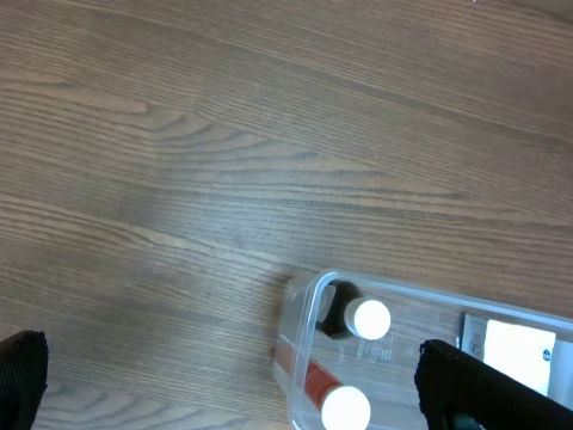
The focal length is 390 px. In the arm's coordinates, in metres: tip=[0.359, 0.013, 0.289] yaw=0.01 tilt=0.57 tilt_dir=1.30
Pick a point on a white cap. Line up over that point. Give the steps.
White cap: pixel (344, 404)
Where the gripper would land: (176, 275)
Error right in the picture ≈ 0.103 m
Error up in the picture ≈ -0.074 m
Picture right, in the arm's axes = (cos(yaw), sin(yaw)) = (cos(0.01), sin(0.01)) = (1.000, 0.010)
Picture up, in the arm's axes = (-sin(yaw), cos(yaw)) = (-0.010, 1.000)
Move = error right × picture right + error up × picture up = 0.103 × (1.000, 0.010) + (-0.074) × (-0.010, 1.000) = (0.104, -0.073) m
New position = tip + move = (0.359, 0.013) + (0.104, -0.073) = (0.463, -0.060) m
Length of the move = √(0.104² + (-0.073)²) = 0.127 m
Already lined up (within 0.02 m)? 0.127 ≥ 0.02, so no
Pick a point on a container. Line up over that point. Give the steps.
Container: pixel (368, 364)
Where the gripper would land: (176, 275)
Error right in the picture ≈ 0.203 m
Error up in the picture ≈ -0.095 m
Picture right, in the arm's axes = (cos(yaw), sin(yaw)) = (cos(0.01), sin(0.01)) = (1.000, 0.010)
Picture up, in the arm's axes = (-sin(yaw), cos(yaw)) = (-0.010, 1.000)
Move = error right × picture right + error up × picture up = 0.203 × (1.000, 0.010) + (-0.095) × (-0.010, 1.000) = (0.204, -0.093) m
New position = tip + move = (0.359, 0.013) + (0.204, -0.093) = (0.563, -0.080) m
Length of the move = √(0.204² + (-0.093)²) = 0.224 m
Already lined up (within 0.02 m)? 0.224 ≥ 0.02, so no
